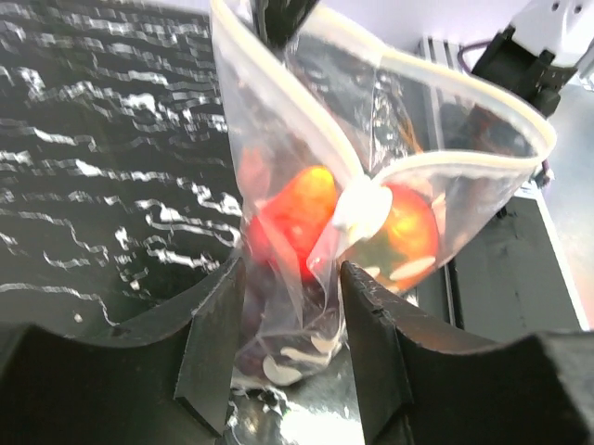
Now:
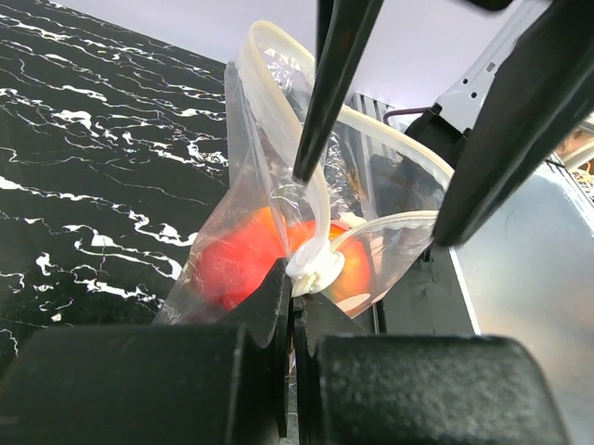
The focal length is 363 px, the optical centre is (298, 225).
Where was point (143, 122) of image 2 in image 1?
[201, 99]
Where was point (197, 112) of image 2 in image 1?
hidden
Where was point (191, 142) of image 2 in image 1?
hidden
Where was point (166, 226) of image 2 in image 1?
[226, 196]
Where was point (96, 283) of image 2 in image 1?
[166, 252]
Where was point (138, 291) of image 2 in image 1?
[203, 258]
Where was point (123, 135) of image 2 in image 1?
[184, 114]
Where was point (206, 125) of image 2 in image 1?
hidden
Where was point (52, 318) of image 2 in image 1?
[131, 286]
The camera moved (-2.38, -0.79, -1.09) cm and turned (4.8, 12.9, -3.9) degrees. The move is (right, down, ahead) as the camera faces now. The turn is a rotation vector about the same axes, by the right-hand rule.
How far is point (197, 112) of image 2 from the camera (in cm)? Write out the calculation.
Same point in image 1: hidden, so can't triangulate
Estimated depth: about 51.3 cm
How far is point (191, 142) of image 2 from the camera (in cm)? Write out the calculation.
Same point in image 1: hidden, so can't triangulate
Estimated depth: about 46.8 cm
